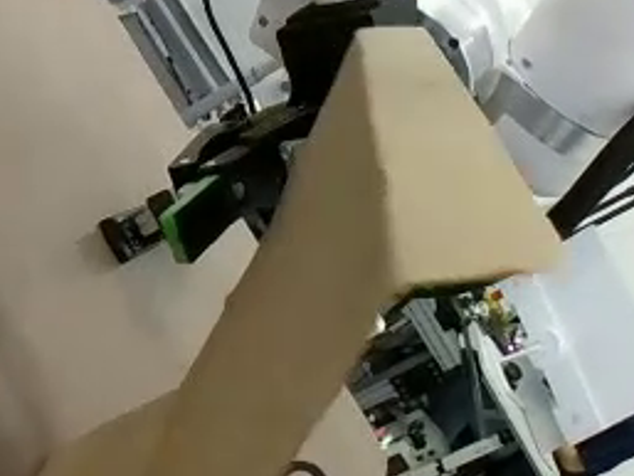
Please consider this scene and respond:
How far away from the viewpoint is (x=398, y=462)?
265.2 cm

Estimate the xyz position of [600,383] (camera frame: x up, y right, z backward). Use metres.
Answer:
(-0.412, 0.820, -2.469)

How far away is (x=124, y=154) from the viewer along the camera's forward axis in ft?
2.228

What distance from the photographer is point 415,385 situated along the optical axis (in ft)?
8.764

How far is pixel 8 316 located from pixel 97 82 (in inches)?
11.80

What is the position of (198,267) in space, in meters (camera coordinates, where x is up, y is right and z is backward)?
(-0.023, -0.095, -0.715)

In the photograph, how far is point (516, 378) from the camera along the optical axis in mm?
2611

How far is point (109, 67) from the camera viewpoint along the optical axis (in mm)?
738

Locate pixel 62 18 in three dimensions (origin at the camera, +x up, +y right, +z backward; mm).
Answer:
(180, -204, -692)

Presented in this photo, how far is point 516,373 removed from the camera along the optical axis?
2614mm

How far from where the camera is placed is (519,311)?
2.724m

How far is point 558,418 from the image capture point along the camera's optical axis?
2508 millimetres

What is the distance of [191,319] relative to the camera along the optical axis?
658 millimetres

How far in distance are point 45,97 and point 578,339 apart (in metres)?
2.226
